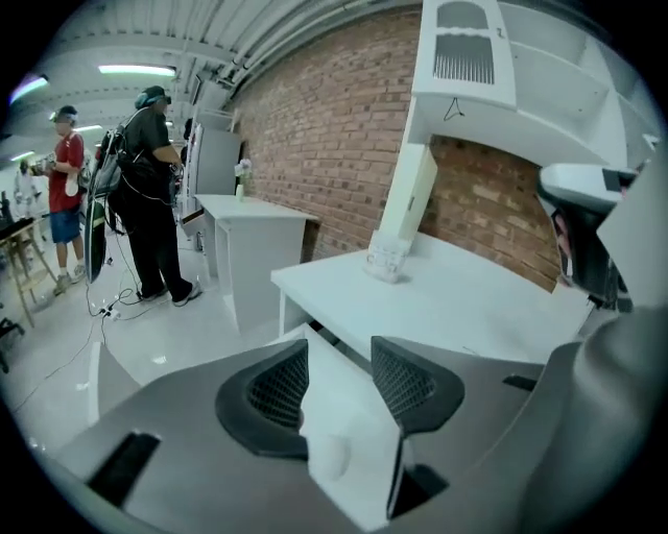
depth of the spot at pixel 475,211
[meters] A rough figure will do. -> 0.50
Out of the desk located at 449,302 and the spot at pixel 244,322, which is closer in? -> desk located at 449,302
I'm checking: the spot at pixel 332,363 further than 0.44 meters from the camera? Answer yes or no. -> no
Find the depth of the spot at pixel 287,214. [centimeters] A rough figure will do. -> 88
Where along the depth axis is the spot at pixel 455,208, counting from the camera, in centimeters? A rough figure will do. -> 55
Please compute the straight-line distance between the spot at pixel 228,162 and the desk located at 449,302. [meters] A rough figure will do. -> 2.29
